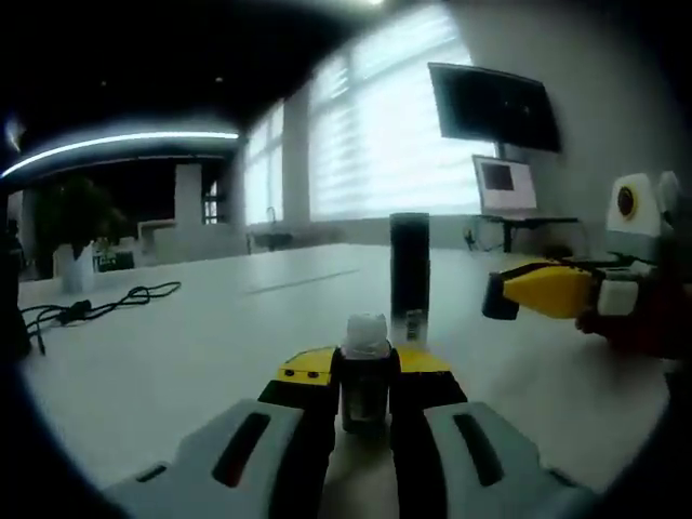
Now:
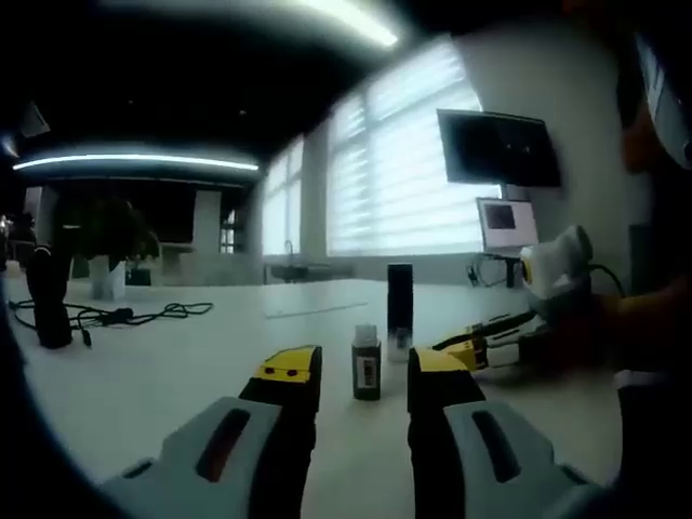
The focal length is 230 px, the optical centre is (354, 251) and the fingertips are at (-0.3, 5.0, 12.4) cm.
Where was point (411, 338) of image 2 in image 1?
[426, 320]
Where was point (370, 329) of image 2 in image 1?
[374, 327]
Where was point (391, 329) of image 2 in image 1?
[398, 310]
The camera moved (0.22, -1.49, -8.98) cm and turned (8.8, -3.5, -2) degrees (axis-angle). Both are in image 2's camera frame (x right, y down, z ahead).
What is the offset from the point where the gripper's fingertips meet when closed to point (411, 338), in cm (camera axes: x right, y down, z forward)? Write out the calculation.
In image 1: (426, 320)
Lens distortion: small
Corrected for the turn = (426, 320) rotated by (-8.8, 3.5, 2) degrees = (444, 366)
Parallax in x = 444 - 411 = 33 px
Pixels from centre = 444 - 354 = 90 px
Depth = (focal length · move right - pixels from centre · move ahead) / parallax = (230 · 0.22 - 90 · (-8.98)) / 33 = (50.6 - (-808.2)) / 33 = 858.8 / 33 = 26.0 cm
Right of the camera ≈ 6.9 cm
Down from the camera ≈ 10.6 cm
Offset = (right, down, depth) - fingertips = (6.9, 10.6, 26.0) - (-0.3, 5.0, 12.4) = (7.2, 5.6, 13.6) cm
Would the fingertips close on that exact spot? no
